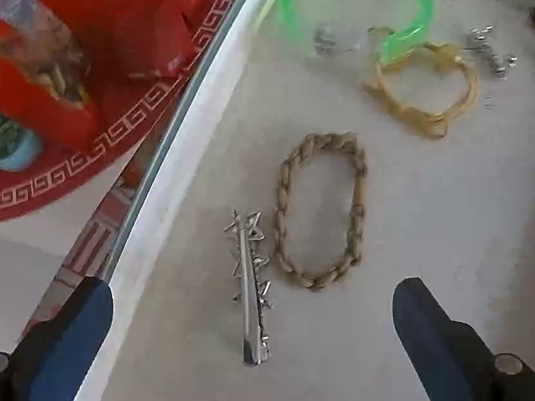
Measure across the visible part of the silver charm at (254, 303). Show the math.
Physical size ≈ 6.0 cm
Opposite edges: (243, 219), (263, 362)
Size in the image = √((263 - 243)² + (362 - 219)²) = 144 px
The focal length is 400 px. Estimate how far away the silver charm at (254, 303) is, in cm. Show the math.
Depth = focal length × physical size / size in the image = 400 × 6.0 / 144 = 16.7 cm
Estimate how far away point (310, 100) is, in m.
0.179
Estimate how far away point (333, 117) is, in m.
0.175
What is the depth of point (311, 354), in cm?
14.6
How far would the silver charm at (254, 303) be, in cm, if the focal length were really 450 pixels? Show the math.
Depth = focal length × physical size / size in the image = 450 × 6.0 / 144 = 18.8 cm
